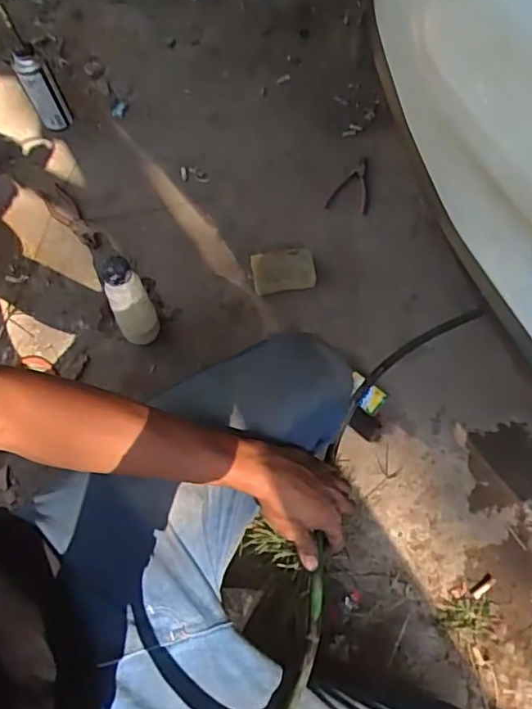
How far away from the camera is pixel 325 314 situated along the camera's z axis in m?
1.00

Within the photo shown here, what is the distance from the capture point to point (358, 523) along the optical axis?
808mm

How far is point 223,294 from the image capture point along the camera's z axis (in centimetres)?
104.5

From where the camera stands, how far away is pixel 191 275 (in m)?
1.06

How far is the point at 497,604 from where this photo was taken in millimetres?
754

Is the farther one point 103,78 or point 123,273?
point 103,78

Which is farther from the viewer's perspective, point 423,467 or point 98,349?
point 98,349

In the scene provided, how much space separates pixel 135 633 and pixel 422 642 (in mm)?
382

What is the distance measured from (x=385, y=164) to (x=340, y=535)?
2.501 feet

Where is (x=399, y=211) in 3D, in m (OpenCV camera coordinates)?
(0.243, -0.261, 1.067)

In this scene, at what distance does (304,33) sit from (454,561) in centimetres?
123.9

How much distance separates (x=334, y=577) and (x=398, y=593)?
84 mm

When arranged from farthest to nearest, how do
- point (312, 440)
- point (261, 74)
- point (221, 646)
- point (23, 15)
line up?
point (23, 15)
point (261, 74)
point (312, 440)
point (221, 646)

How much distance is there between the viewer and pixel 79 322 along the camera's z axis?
1034 millimetres

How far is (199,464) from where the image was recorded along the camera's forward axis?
0.56 m

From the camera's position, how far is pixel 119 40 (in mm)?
1449

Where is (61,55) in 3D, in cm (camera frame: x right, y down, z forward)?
(-52.6, -77.0, 149.9)

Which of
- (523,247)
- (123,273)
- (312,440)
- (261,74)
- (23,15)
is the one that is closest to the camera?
(523,247)

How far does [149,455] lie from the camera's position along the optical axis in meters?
0.54

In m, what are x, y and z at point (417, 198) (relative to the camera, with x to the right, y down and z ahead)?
(0.274, -0.282, 1.055)

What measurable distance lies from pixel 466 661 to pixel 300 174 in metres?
0.89

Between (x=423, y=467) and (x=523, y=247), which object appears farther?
(x=423, y=467)

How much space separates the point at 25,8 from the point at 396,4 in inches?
56.58
